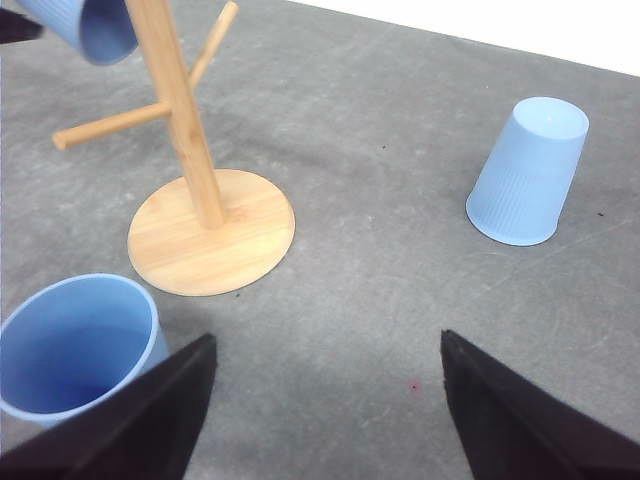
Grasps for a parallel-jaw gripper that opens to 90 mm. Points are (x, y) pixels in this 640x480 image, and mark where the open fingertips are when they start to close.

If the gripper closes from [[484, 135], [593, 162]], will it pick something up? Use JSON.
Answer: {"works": true}

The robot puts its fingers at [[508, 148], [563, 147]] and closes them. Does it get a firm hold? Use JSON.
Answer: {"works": false, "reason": "too_narrow"}

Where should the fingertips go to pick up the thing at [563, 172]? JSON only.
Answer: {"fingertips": [[484, 139], [590, 170]]}

